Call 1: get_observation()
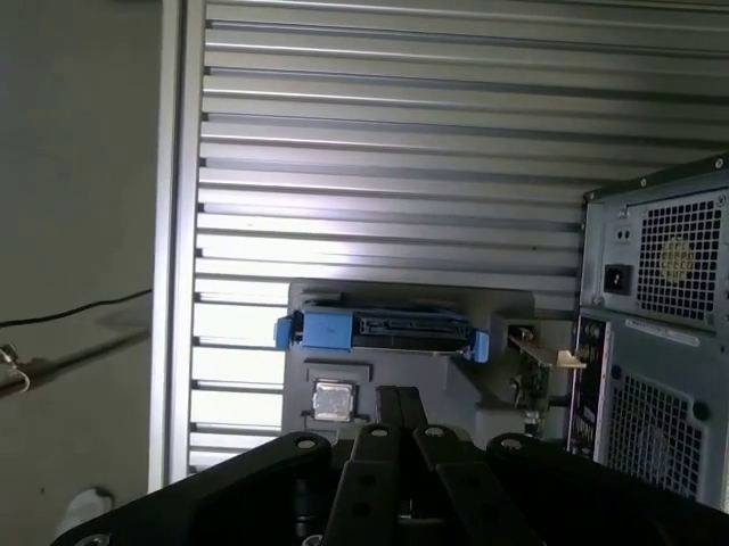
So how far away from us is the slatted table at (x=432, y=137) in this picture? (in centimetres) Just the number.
39.3
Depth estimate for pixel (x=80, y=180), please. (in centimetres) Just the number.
117.7
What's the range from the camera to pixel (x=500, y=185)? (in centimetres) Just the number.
39.6
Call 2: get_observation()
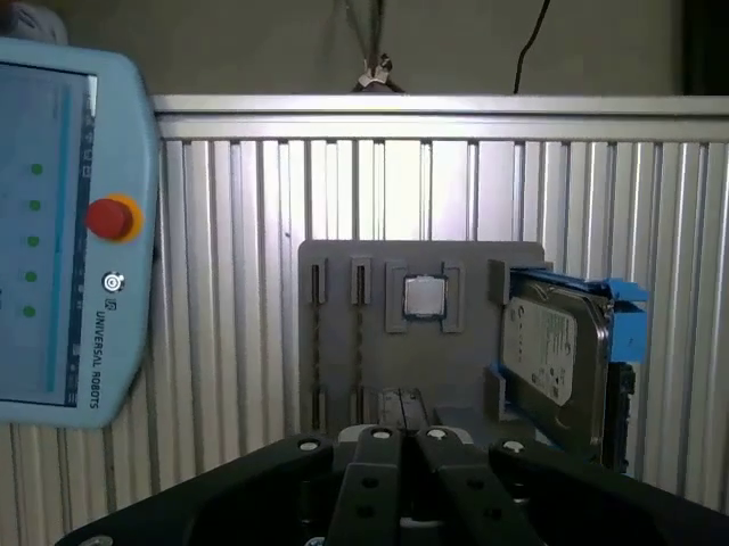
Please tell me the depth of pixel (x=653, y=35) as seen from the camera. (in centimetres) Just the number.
115.9
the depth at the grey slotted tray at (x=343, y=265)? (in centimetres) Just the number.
37.1
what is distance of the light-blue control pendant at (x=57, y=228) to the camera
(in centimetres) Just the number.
34.5
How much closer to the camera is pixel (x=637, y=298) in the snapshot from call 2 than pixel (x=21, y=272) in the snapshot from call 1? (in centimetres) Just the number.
96.6
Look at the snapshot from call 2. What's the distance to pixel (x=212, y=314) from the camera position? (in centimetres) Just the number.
38.2
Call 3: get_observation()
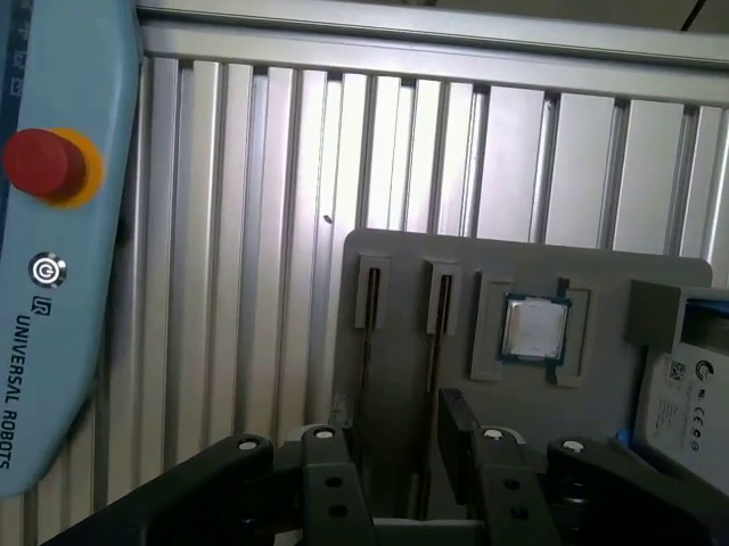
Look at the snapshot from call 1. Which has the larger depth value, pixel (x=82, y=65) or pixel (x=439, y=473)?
pixel (x=82, y=65)
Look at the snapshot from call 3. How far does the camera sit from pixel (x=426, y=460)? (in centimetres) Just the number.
24.2
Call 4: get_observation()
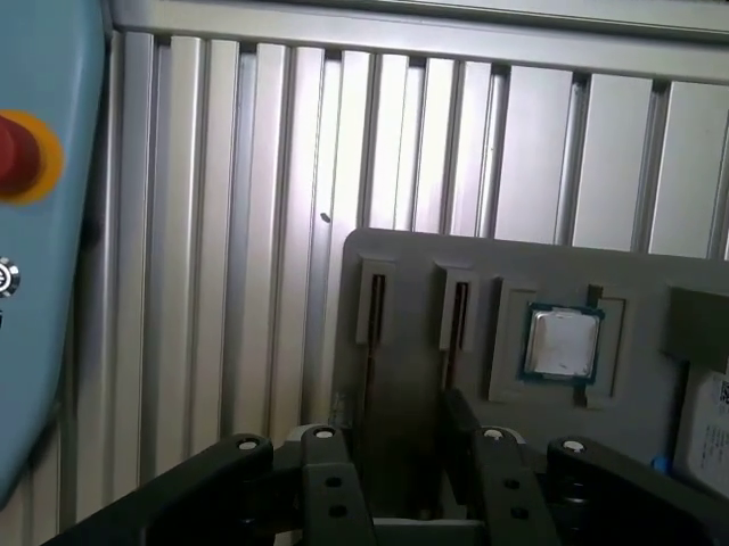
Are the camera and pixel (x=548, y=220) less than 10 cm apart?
No
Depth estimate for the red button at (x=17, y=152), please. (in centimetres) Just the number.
16.3
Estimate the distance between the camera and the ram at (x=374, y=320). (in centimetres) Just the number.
19.8
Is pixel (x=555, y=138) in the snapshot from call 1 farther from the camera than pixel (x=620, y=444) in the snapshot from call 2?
Yes
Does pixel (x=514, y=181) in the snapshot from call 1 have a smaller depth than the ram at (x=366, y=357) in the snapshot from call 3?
No
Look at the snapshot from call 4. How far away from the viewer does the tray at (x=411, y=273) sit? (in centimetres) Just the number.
20.9
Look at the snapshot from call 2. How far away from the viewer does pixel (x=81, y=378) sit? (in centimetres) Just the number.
35.2
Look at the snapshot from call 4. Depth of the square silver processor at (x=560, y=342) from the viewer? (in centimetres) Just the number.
20.6
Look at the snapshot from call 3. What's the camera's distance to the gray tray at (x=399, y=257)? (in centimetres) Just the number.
24.0
